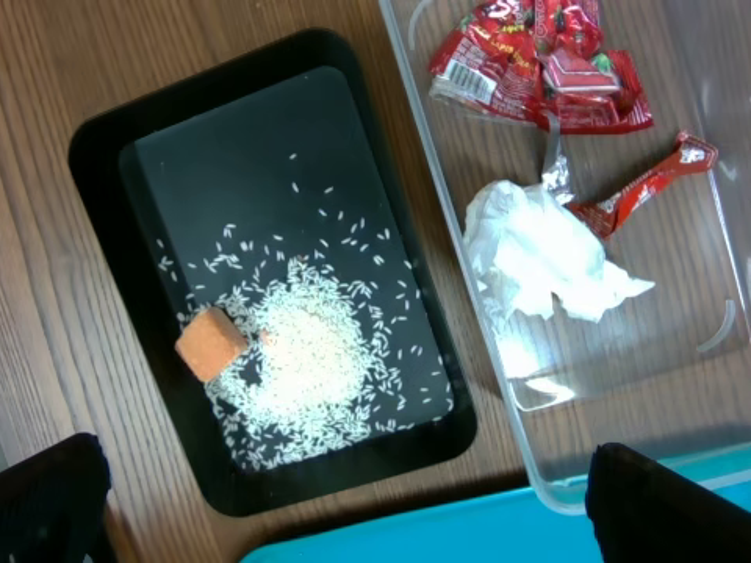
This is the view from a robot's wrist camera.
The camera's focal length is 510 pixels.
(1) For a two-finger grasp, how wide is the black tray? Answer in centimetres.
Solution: 18.9 cm
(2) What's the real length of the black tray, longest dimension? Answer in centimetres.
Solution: 27.7 cm
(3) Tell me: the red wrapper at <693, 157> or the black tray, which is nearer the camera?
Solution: the red wrapper
